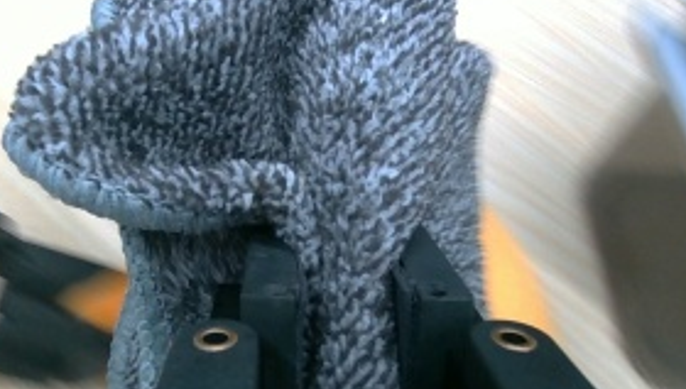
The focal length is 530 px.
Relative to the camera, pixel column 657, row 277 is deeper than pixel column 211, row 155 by 0.178 metres.
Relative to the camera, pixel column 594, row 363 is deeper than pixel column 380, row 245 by 0.154 metres.
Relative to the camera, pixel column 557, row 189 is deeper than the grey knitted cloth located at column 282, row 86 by 0.196 metres.
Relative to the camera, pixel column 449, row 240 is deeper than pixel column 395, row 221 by 0.027 metres.
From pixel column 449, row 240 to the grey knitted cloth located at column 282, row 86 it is 0.048 metres.
